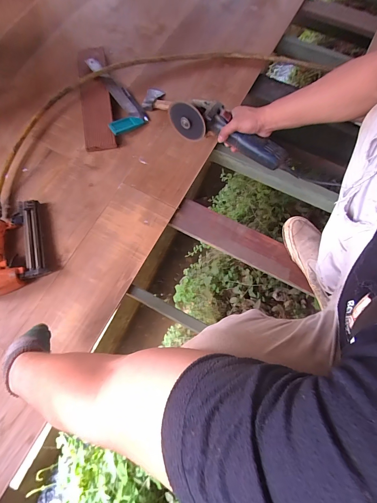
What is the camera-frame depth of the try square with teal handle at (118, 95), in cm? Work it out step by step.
Edges: (92, 57), (120, 134)
True size across the line of sight: about 25.8 cm
Size in the image = sqrt((120 - 92)^2 + (134 - 57)^2) = 82 px
Focal length: about 270 px
Depth = focal length * true size / size in the image = 270 * 25.8 / 82 = 85.0 cm
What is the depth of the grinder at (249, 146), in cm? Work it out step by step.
Edges: (169, 110), (286, 154)
True size across the line of sight: about 29.6 cm
Size in the image = sqrt((286 - 169)^2 + (154 - 110)^2) = 125 px
Depth = focal length * true size / size in the image = 270 * 29.6 / 125 = 63.9 cm
